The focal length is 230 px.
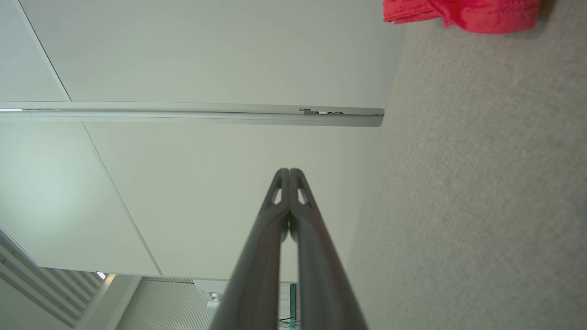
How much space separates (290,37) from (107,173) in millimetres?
885

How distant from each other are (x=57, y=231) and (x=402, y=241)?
162.0 cm

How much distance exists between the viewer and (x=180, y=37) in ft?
2.005

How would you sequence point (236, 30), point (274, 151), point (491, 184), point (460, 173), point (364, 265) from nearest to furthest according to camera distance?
point (491, 184), point (460, 173), point (364, 265), point (236, 30), point (274, 151)

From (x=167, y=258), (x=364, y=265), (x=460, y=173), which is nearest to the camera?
(x=460, y=173)

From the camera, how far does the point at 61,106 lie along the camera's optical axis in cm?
73.7

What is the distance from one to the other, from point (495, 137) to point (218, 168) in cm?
83.7

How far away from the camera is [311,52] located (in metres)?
0.620

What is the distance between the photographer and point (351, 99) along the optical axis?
0.695 meters

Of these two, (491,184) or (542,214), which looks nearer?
(542,214)

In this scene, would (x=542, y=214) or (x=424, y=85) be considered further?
(x=424, y=85)

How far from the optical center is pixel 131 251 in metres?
1.198

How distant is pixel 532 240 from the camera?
131 millimetres

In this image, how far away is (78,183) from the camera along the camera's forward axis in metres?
0.926

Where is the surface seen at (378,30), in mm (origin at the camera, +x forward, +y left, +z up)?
(582, -225, 348)

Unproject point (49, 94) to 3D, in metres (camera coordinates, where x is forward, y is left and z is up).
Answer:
(0.713, 0.810, 0.232)

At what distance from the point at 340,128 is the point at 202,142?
489 millimetres

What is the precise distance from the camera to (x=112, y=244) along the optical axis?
1166 millimetres

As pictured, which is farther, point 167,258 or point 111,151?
point 167,258

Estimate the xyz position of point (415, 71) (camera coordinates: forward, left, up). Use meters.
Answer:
(0.288, -0.159, 0.120)

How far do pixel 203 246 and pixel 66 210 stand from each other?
65.7cm

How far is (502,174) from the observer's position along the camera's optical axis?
6.00 inches

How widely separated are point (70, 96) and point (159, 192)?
0.453 meters
